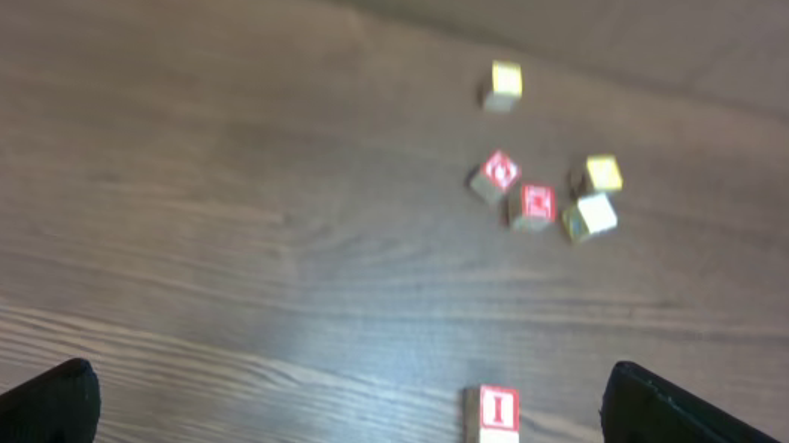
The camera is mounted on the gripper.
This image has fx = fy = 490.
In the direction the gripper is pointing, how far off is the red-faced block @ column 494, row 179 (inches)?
In the gripper's forward direction, the gap from the tips to the red-faced block @ column 494, row 179 measures 13.1 in.

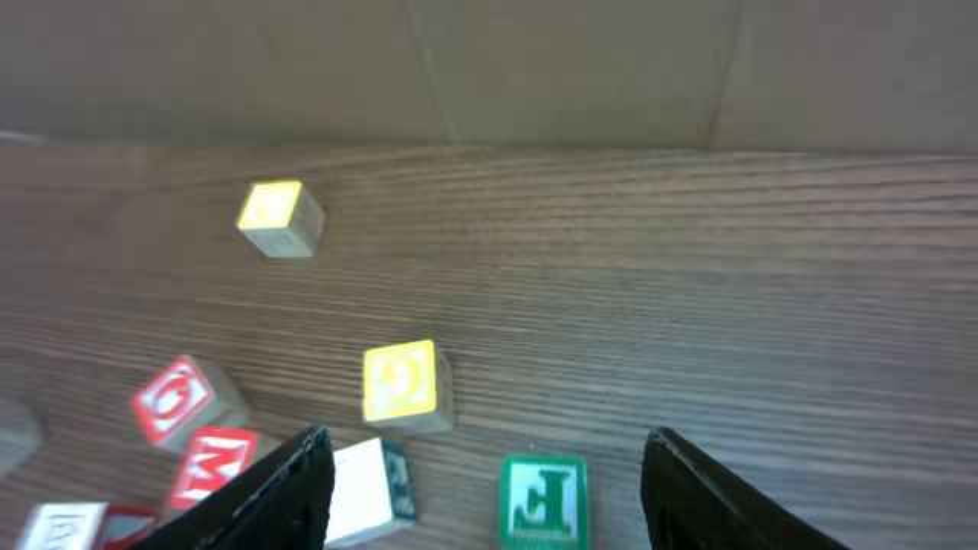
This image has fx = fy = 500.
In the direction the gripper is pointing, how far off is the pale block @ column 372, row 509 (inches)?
In the gripper's forward direction, the gap from the tips to the pale block @ column 372, row 509 measures 2.1 in.

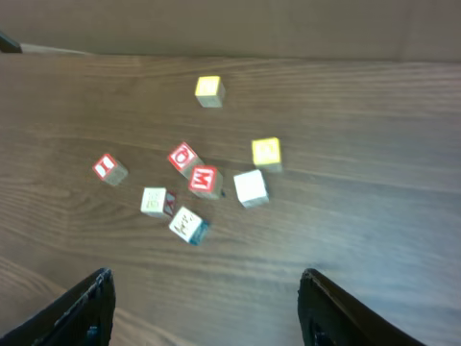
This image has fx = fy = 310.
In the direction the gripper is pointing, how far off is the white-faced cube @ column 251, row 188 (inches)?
In the gripper's forward direction, the gap from the tips to the white-faced cube @ column 251, row 188 measures 9.1 in.

